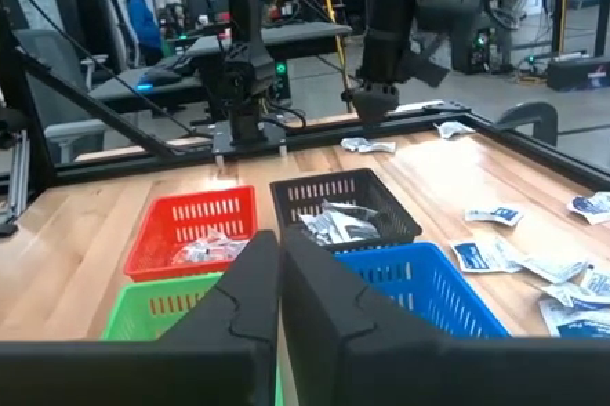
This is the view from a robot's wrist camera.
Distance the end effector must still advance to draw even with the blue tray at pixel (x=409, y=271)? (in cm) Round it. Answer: 19
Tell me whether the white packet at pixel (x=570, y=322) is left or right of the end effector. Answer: right
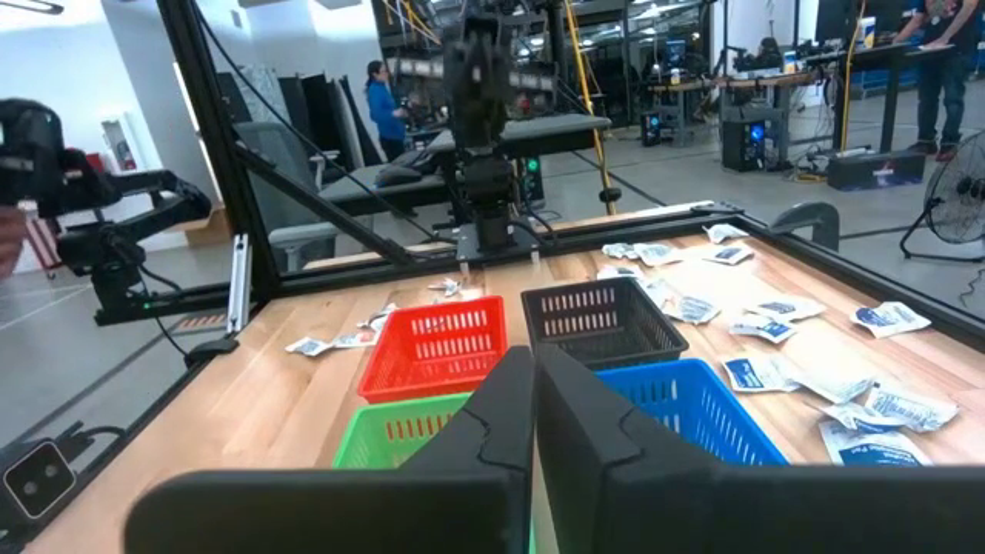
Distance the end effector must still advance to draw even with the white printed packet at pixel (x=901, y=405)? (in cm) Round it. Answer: 19
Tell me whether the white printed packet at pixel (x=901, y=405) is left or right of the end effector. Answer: right
